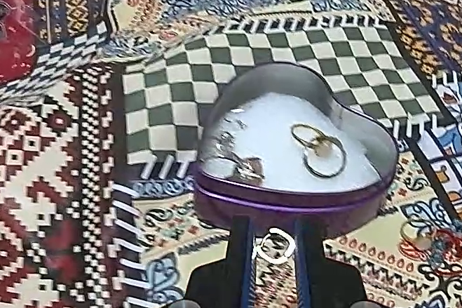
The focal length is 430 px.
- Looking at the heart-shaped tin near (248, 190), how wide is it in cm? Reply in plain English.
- Roughly 9.5 cm.
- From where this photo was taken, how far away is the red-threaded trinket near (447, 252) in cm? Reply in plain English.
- The red-threaded trinket near (447, 252) sits about 20.3 cm away.
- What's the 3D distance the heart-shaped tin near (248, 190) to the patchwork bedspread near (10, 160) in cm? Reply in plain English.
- Approximately 14.0 cm.
